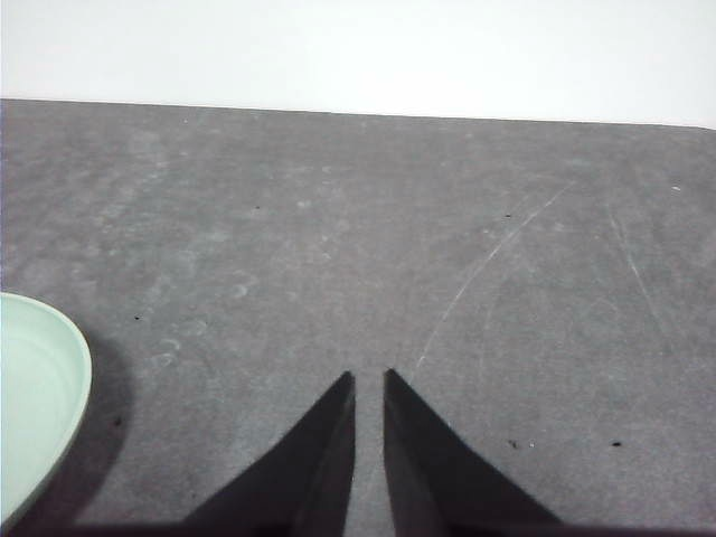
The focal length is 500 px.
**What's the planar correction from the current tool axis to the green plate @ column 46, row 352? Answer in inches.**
left by 6.8, down by 2.8

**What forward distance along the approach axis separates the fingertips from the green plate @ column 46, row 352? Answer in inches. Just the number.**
5.3

